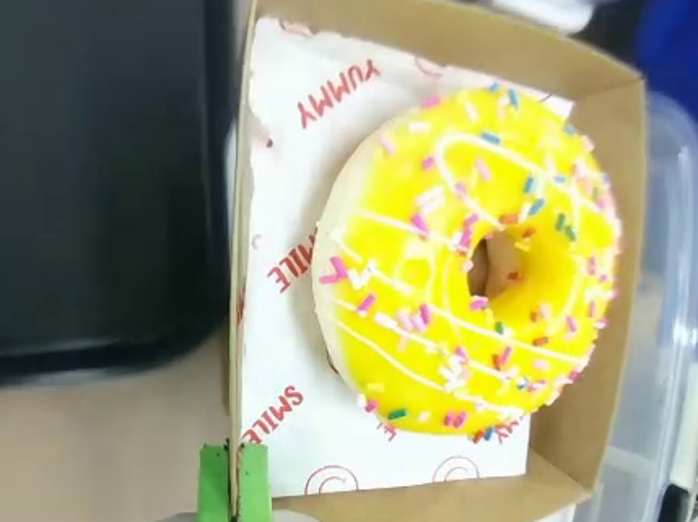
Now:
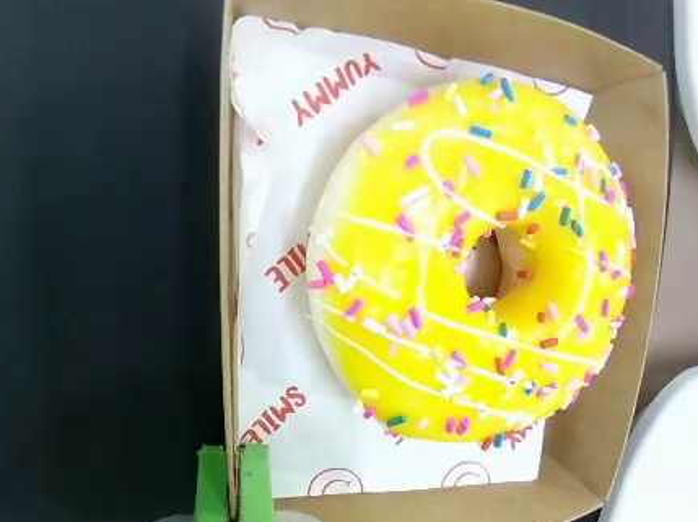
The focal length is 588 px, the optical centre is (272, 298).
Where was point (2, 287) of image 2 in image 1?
out of view
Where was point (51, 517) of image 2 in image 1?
out of view
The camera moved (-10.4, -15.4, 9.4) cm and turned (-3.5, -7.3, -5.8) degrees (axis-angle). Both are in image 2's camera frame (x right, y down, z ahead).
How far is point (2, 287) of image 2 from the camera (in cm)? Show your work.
Same point in image 1: out of view, so can't triangulate
Depth ≈ 13.8 cm
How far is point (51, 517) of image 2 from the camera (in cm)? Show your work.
Same point in image 1: out of view, so can't triangulate
Depth ≈ 15.4 cm
